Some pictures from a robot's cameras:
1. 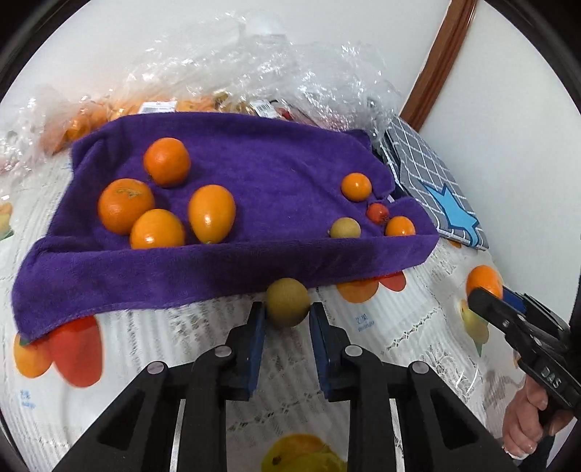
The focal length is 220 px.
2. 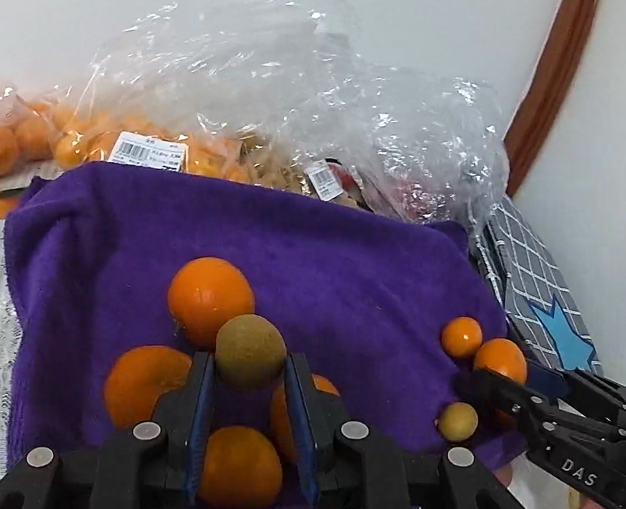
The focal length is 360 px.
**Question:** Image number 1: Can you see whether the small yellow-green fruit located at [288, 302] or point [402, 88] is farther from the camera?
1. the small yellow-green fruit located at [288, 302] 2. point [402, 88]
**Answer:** 2.

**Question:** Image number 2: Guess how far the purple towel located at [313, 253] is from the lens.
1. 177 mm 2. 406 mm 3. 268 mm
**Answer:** 3.

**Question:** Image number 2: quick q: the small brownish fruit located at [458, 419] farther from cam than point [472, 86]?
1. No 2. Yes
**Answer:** 1.

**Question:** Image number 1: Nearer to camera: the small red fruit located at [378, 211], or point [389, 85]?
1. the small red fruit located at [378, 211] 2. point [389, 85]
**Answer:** 1.

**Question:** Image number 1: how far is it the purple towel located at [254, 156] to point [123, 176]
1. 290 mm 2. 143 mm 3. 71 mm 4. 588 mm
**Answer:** 2.

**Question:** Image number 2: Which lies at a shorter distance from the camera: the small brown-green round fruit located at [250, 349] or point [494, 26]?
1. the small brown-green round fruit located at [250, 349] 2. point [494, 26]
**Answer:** 1.

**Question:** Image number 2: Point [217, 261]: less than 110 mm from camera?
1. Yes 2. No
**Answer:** 2.

